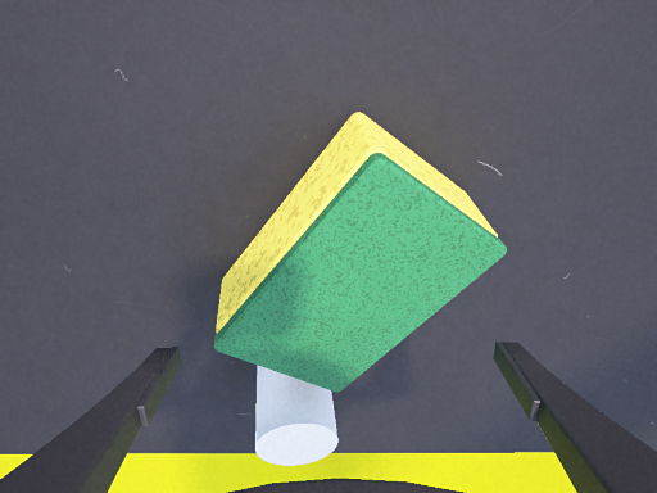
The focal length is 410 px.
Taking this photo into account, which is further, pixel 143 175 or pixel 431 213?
pixel 143 175

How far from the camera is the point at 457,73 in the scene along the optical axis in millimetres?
132

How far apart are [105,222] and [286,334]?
0.078 metres

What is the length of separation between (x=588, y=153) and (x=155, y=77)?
0.154m

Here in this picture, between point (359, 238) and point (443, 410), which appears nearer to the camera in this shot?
point (359, 238)

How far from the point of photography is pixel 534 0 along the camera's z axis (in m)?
0.122

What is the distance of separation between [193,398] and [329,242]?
0.493 feet

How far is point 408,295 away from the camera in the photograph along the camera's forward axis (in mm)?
139

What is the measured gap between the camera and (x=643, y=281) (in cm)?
20.7

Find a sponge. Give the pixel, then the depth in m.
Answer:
(352, 261), 0.127 m

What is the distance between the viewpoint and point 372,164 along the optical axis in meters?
0.108

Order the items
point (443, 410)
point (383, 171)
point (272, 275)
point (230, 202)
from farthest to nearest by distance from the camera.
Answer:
point (443, 410) > point (230, 202) > point (272, 275) > point (383, 171)

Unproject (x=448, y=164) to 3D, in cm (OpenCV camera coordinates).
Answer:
(4.4, -3.0, 15.2)

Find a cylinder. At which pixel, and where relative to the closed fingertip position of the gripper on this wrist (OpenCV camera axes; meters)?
(293,420), offset (-0.017, 0.041, 0.052)

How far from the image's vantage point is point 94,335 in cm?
18.5

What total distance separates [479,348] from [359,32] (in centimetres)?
17.3

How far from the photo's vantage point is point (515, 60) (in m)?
0.132

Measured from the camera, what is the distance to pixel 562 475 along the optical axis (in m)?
0.684

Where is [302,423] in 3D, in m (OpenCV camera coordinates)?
(-0.011, 0.072, 0.169)
